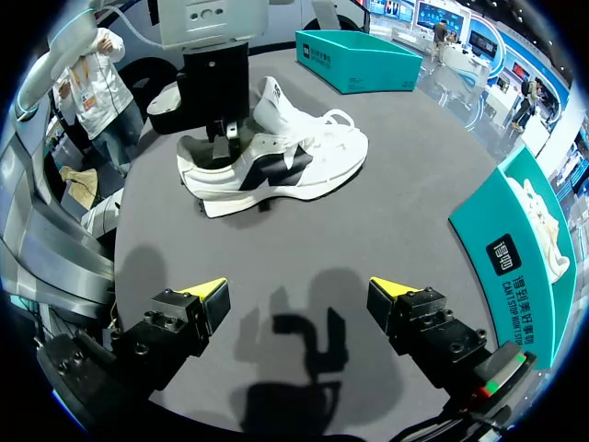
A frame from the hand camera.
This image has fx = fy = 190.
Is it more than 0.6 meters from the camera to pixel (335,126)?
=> Nope
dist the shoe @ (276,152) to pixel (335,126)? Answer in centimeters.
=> 10.5 centimeters
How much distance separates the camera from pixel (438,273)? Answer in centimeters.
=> 22.3 centimeters
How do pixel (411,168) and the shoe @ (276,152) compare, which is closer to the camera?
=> The shoe @ (276,152)
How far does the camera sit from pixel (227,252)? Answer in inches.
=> 10.1 inches
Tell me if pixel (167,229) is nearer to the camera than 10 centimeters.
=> Nope
